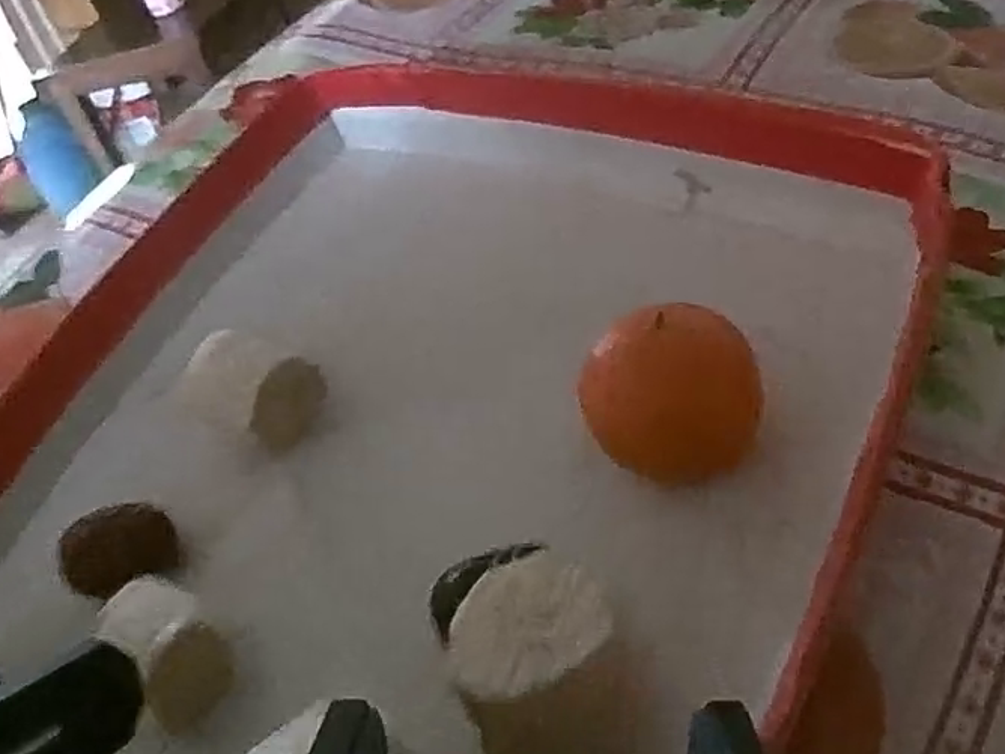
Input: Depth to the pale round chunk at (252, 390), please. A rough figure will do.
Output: About 20 cm.
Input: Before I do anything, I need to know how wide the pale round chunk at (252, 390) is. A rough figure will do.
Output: About 2 cm.
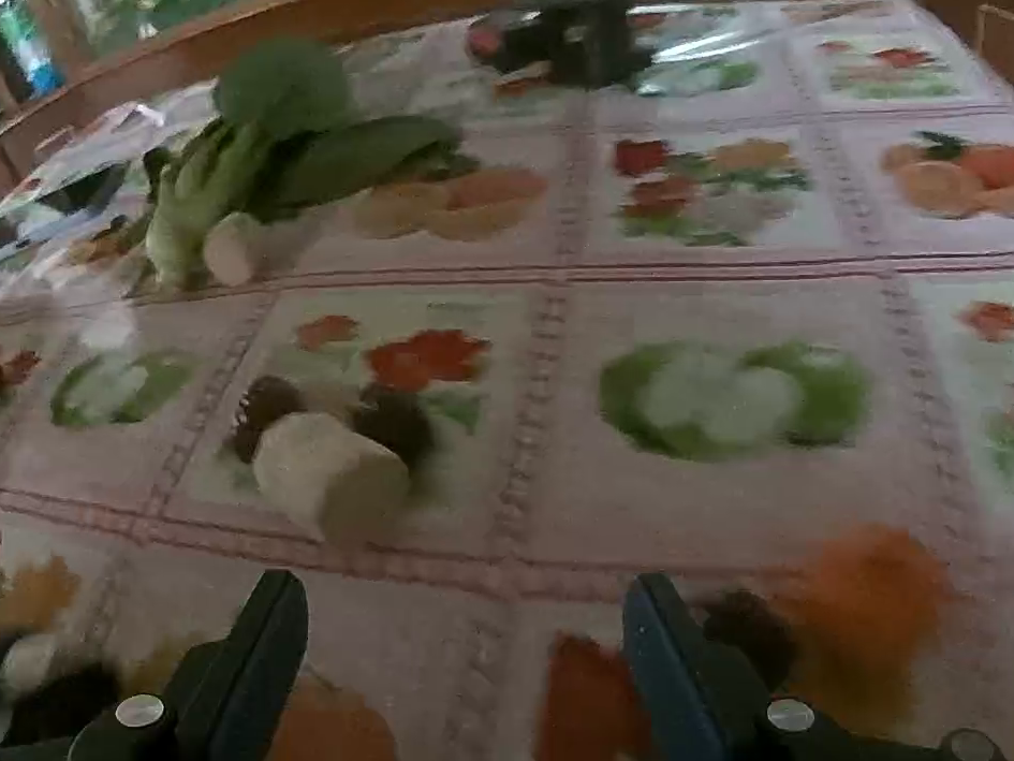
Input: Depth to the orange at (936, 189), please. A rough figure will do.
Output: About 21 cm.
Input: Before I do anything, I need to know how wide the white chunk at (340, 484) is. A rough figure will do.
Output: About 3 cm.
